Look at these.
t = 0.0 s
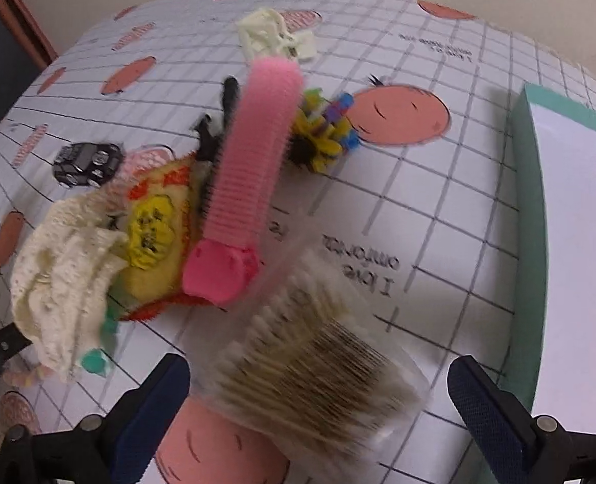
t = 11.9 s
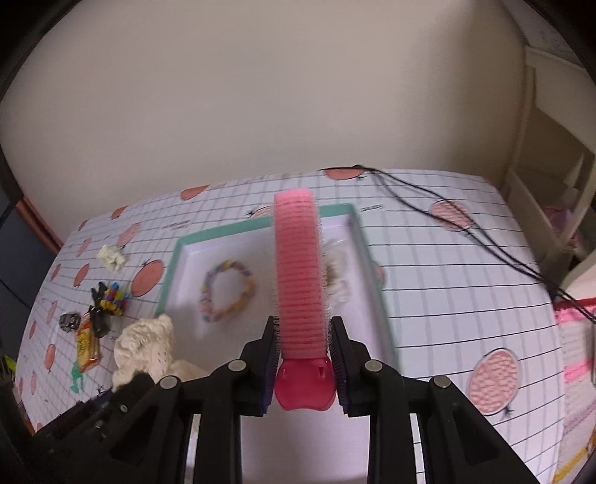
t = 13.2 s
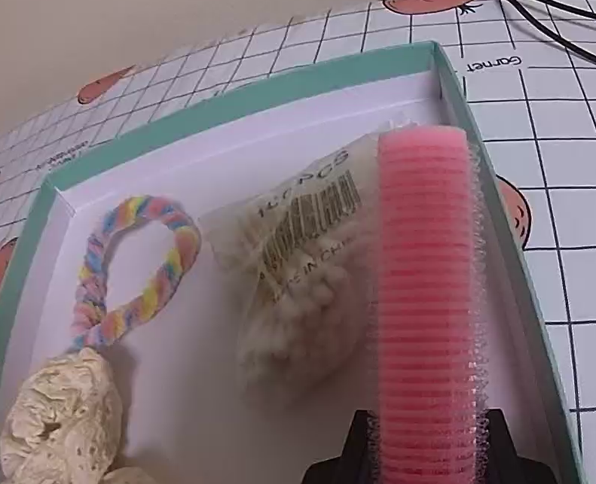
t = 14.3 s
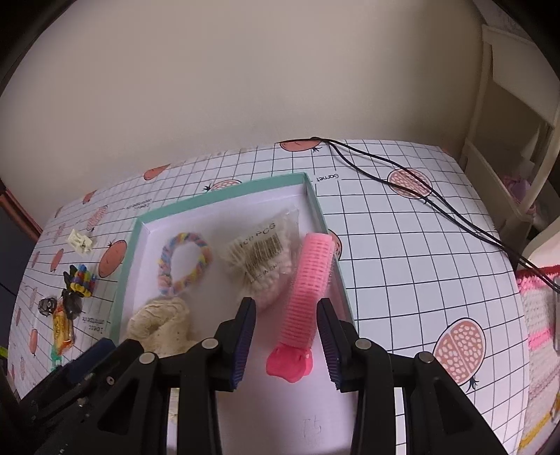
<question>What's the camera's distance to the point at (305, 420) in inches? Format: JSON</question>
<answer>{"value_in": 4.9}</answer>
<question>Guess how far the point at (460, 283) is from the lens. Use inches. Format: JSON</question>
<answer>{"value_in": 6.3}</answer>
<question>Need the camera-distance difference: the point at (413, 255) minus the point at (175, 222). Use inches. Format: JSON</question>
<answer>{"value_in": -2.6}</answer>
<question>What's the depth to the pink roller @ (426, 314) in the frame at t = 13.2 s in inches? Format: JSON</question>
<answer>{"value_in": 3.4}</answer>
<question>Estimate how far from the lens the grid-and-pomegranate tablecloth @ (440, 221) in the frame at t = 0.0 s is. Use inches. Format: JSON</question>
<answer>{"value_in": 5.8}</answer>
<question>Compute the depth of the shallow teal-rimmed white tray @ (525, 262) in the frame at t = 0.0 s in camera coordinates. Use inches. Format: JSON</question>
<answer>{"value_in": 4.7}</answer>
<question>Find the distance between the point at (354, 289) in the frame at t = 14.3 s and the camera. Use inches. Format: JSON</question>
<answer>{"value_in": 7.1}</answer>
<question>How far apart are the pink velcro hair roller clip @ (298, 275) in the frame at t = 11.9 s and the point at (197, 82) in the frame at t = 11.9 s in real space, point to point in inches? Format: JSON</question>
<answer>{"value_in": 17.1}</answer>
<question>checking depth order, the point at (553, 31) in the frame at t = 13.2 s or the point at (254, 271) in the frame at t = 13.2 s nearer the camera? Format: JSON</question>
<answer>{"value": "point at (254, 271) in the frame at t = 13.2 s"}</answer>
